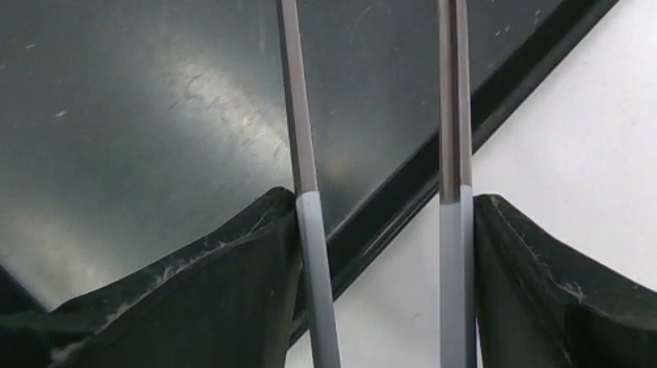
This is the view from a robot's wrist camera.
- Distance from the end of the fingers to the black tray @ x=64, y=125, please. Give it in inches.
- About 5.7 inches
